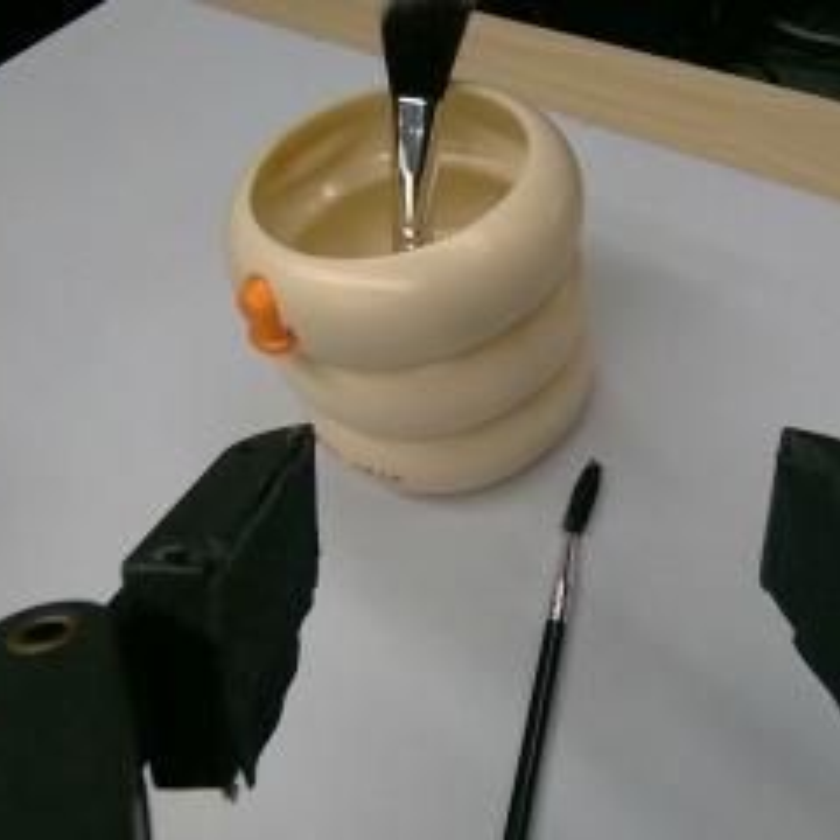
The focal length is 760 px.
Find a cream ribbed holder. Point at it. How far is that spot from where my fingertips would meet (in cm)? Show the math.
Where the fingertips would meet: at (528, 464), depth ≈ 11.2 cm
Cream ribbed holder: at (425, 341), depth ≈ 19.2 cm
Forward = object depth − fingertip depth = 19.2 − 11.2 = 8.0 cm
Right of the fingertips ≈ -2.0 cm
Down from the fingertips ≈ -2.6 cm
Total distance = √(forward² + right² + down²) = √(8.0² + (-2.0)² + (-2.6)²) = 8.6 cm
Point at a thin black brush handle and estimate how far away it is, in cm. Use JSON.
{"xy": [537, 715], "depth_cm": 20.6}
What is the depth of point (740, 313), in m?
0.282
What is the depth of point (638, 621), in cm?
22.0
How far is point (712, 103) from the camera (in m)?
0.398
